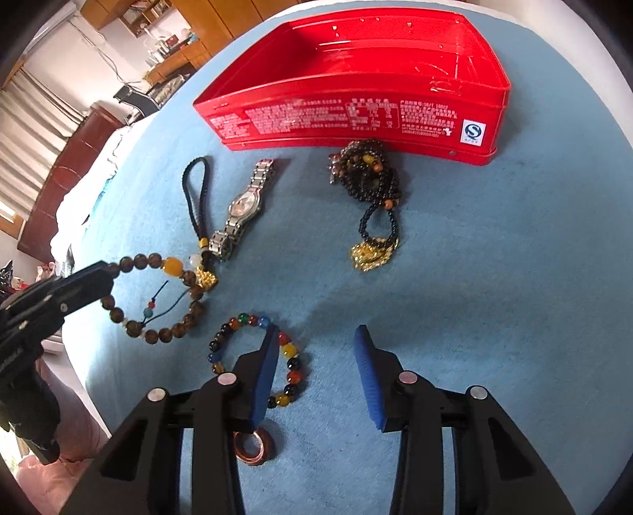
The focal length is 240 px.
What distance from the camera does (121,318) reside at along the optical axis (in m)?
0.125

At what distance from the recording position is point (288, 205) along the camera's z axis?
16.7cm

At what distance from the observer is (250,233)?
169mm

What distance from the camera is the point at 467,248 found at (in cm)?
12.0

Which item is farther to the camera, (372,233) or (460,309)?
(372,233)

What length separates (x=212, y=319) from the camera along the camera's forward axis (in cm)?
15.6

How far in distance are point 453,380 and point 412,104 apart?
0.155 metres

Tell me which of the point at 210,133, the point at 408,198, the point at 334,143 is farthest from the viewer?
the point at 210,133

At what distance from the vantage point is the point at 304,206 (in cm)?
16.2

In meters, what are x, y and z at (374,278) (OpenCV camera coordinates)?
(0.033, 0.005, 0.132)

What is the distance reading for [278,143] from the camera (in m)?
0.186

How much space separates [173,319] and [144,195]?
7.80 inches

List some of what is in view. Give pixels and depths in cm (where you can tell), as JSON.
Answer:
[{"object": "gold pendant", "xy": [372, 255], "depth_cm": 13.1}, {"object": "copper ring", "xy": [253, 447]}, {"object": "multicoloured bead bracelet", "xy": [292, 358]}]

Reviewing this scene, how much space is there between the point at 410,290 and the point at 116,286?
299 millimetres

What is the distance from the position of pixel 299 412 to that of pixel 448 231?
13.4 centimetres

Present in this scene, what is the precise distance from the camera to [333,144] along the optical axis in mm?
169

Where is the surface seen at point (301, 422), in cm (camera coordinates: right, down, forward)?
(-0.8, 8.6, 11.7)

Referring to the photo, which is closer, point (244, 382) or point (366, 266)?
point (244, 382)
